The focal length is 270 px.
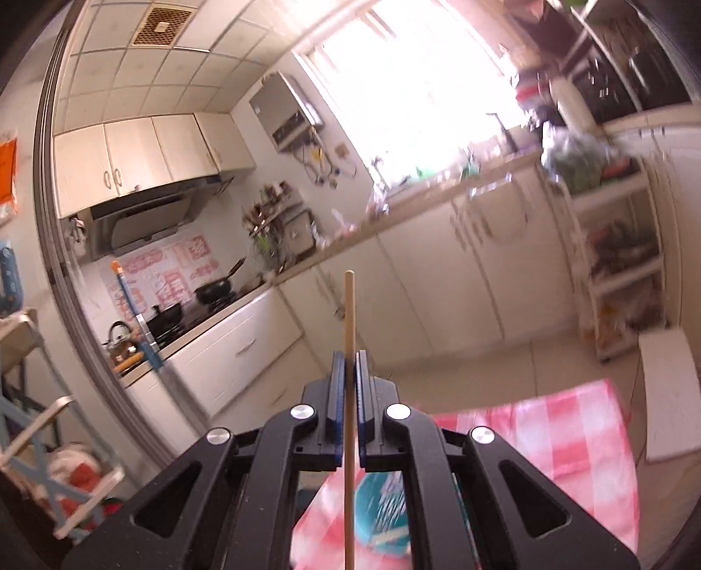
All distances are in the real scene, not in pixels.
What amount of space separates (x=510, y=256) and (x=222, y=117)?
228.3 cm

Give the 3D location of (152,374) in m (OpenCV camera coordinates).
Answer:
(-0.827, 0.336, 0.865)

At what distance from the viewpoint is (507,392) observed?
0.881m

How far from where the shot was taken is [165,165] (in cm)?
126.2

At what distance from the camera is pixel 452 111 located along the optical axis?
4.048ft

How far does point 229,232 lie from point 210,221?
0.620 feet

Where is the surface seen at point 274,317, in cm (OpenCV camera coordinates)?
(-42.5, 13.4, 147.4)

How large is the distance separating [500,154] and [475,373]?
1.160 meters

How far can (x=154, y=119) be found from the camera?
119.3 cm

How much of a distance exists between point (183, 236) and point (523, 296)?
83.71 inches

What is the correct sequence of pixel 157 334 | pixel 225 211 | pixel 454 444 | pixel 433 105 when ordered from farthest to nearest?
pixel 225 211 > pixel 433 105 > pixel 157 334 > pixel 454 444

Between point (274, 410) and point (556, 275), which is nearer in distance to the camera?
point (556, 275)

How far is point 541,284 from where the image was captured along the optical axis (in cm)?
88.5

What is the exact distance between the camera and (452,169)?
137.0cm

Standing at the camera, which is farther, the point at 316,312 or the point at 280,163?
the point at 280,163

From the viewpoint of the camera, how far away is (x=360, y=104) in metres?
1.451

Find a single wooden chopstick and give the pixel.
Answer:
(349, 316)

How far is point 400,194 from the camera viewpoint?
155.8 centimetres
